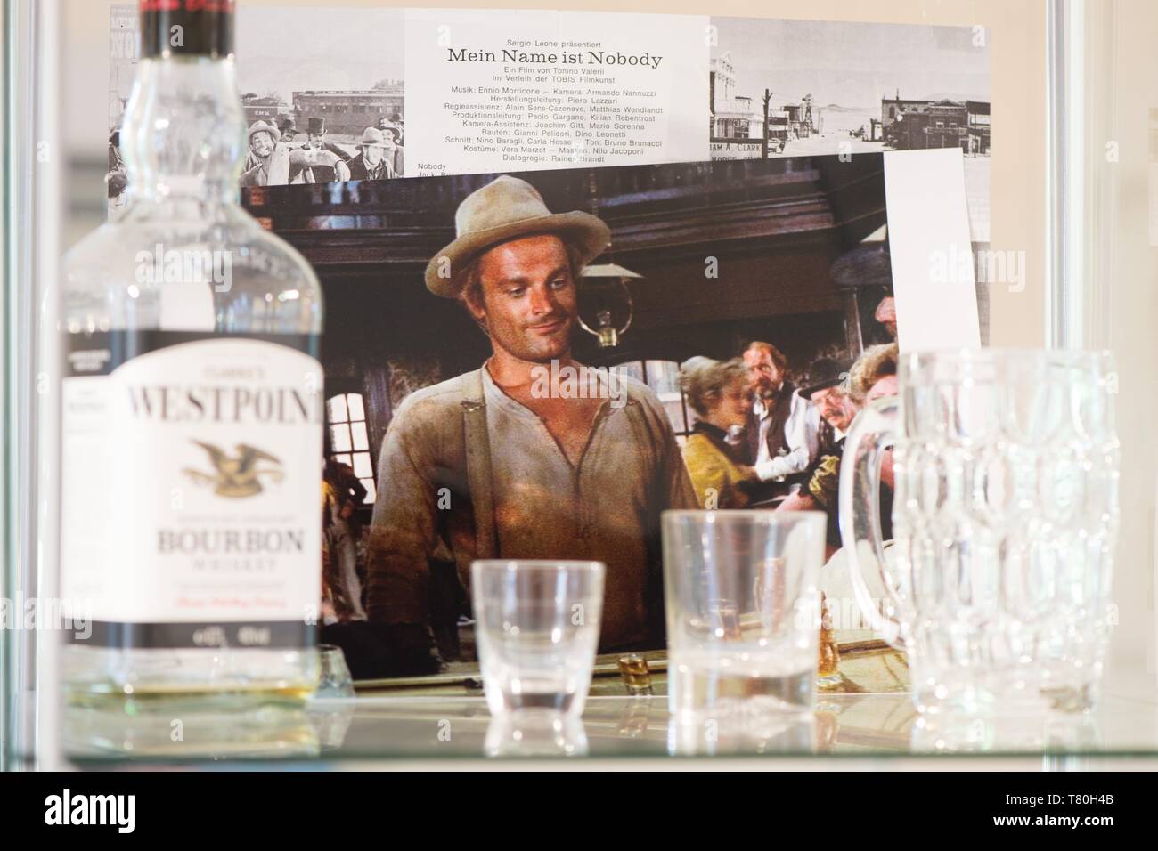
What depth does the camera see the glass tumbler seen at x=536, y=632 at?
70.6 cm
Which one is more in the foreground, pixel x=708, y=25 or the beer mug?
the beer mug
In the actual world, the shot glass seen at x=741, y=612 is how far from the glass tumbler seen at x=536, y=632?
7.2 cm
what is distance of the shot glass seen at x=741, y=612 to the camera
72.4 cm
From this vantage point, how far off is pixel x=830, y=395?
92.4 cm
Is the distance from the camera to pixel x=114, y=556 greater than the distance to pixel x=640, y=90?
nope
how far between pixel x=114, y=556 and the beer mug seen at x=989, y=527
29.4 cm
